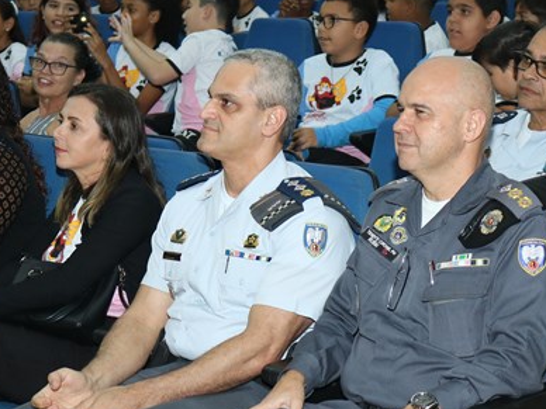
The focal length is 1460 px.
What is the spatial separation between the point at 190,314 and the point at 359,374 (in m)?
0.49

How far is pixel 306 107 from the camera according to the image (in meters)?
5.35

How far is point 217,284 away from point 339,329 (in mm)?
310

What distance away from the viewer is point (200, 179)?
315 cm

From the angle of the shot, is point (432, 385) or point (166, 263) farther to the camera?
point (166, 263)

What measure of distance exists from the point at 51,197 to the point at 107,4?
448cm

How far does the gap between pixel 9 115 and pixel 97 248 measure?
598 millimetres

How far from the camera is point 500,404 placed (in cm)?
239

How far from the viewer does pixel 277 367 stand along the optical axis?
2.76m

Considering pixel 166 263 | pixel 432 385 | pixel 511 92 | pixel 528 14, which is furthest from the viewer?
pixel 528 14

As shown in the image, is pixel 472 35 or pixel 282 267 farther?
pixel 472 35

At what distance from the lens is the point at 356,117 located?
5.04m

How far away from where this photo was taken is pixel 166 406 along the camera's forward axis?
2801mm

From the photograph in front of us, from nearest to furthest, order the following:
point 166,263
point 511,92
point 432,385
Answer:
point 432,385 → point 166,263 → point 511,92

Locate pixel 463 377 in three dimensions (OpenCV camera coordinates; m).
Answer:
(0.32, 0.29, 2.48)

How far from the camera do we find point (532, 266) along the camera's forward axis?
2.48 meters

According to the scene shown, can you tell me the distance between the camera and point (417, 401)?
2.46 metres

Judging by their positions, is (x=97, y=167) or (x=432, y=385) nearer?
(x=432, y=385)

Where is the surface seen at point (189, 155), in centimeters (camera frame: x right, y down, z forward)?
(-20, -12, 344)

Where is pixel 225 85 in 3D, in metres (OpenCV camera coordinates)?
(-0.10, -0.24, 2.99)

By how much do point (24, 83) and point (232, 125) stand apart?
9.94 ft

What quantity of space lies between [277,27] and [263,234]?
3.41 meters

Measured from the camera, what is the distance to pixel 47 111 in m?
4.61
